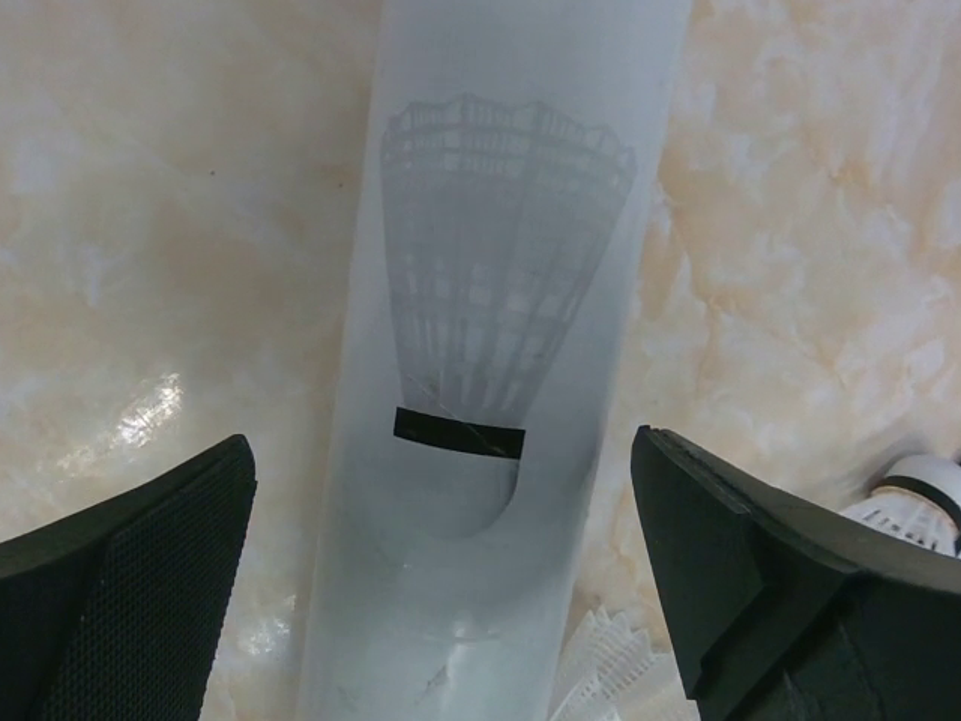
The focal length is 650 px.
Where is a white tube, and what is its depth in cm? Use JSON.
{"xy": [521, 83], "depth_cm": 11.5}
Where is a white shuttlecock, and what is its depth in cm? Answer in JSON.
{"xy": [614, 675], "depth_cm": 22.5}
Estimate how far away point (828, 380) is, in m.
0.22
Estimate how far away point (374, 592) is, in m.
0.14
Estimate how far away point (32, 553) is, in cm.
7.6
